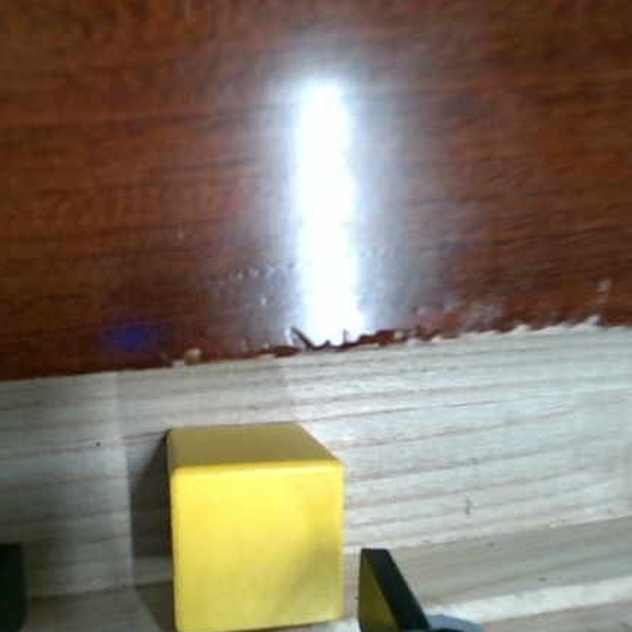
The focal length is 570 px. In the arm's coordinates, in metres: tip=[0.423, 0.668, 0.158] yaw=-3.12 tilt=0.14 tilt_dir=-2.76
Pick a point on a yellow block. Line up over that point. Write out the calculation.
Yellow block: at (255, 491)
Going straight down, the gripper lands at: (197, 561)
Gap right in the picture ≈ 0.016 m
Gap up in the picture ≈ 0.022 m
Picture right, in the arm's axes = (cos(yaw), sin(yaw)) = (cos(-3.12), sin(-3.12)) = (-1.000, -0.022)
Picture up, in the arm's axes = (-sin(yaw), cos(yaw)) = (0.022, -1.000)
Move = gap right × picture right + gap up × picture up = 0.016 × (-1.000, -0.022) + 0.022 × (0.022, -1.000) = (-0.016, -0.022) m
Target = tip + move = (0.423, 0.668) + (-0.016, -0.022) = (0.407, 0.646) m
Length of the move = √((-0.016)² + (-0.022)²) = 0.027 m
Lined up before the move (within 0.02 m)? 0.027 ≥ 0.02, so no
